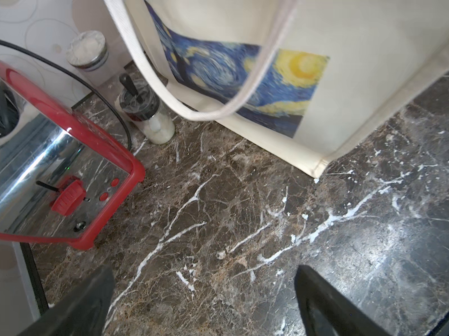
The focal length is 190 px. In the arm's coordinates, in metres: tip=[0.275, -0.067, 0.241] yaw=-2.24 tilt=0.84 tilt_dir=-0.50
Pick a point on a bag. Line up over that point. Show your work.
Bag: at (363, 54)
Spot straight below the gripper: (231, 251)
Gap right in the image ≈ 0.124 m
Gap up in the image ≈ 0.146 m
Image right, in the arm's axes = (cos(yaw), sin(yaw)) = (cos(-2.24), sin(-2.24)) = (-0.620, -0.784)
Image up, in the arm's axes = (-sin(yaw), cos(yaw)) = (0.784, -0.620)
Move = gap right * image right + gap up * image up = 0.124 * (-0.620, -0.784) + 0.146 * (0.784, -0.620) = (0.038, -0.188) m
New position = tip + move = (0.275, -0.067) + (0.038, -0.188) = (0.313, -0.255) m
Distance to move = sqrt(0.038^2 + (-0.188)^2) = 0.192 m
Lined up to begin with (within 0.02 m)? 0.192 >= 0.02, so no
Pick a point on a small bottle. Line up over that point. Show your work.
Small bottle: at (142, 105)
Spot straight below the gripper: (231, 251)
Gap right in the image ≈ -0.123 m
Gap up in the image ≈ 0.204 m
Image right, in the arm's axes = (cos(yaw), sin(yaw)) = (cos(-2.24), sin(-2.24)) = (-0.620, -0.784)
Image up, in the arm's axes = (-sin(yaw), cos(yaw)) = (0.784, -0.620)
Move = gap right * image right + gap up * image up = -0.123 * (-0.620, -0.784) + 0.204 * (0.784, -0.620) = (0.236, -0.030) m
New position = tip + move = (0.275, -0.067) + (0.236, -0.030) = (0.511, -0.097) m
Distance to move = sqrt(0.236^2 + (-0.030)^2) = 0.238 m
Lined up to begin with (within 0.02 m)? 0.238 >= 0.02, so no
